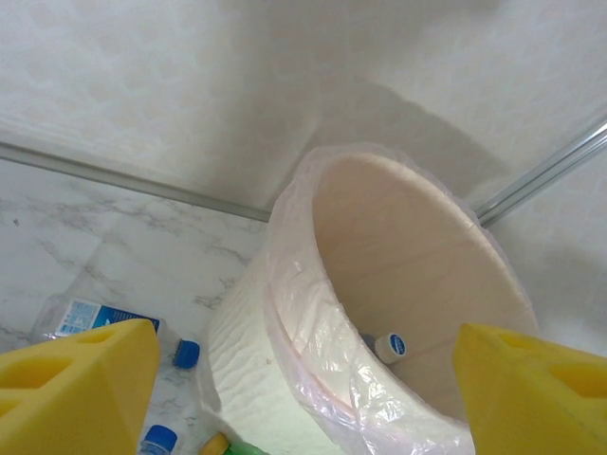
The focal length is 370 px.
Question: Relative to the hand, does the small capped bottle at column 389, row 346 fall on the left or right? Format: JSON
Answer: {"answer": "right"}

Question: If the hand keeps moving straight where it points, how far until the fingertips are level with the small capped bottle at column 389, row 346? In millimetres, please. Format: JSON
Answer: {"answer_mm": 235}

Question: Should the arm shift up or down, in the image from its camera, to be aimed at the small capped bottle at column 389, row 346? Format: JSON
Answer: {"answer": "down"}

Question: Figure out the distance from the fingertips to the bin at column 417, row 256. In millimetres, please. Format: JSON
Answer: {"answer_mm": 384}

